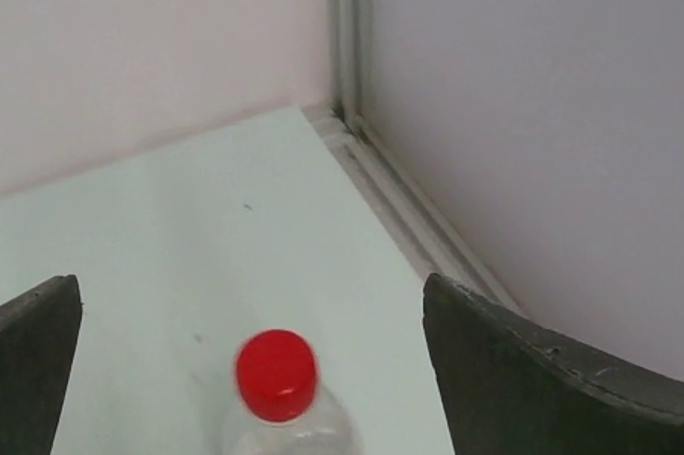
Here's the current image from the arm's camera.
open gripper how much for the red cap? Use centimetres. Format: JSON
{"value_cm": 3.0}

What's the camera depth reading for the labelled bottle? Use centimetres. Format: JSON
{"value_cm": 22.6}

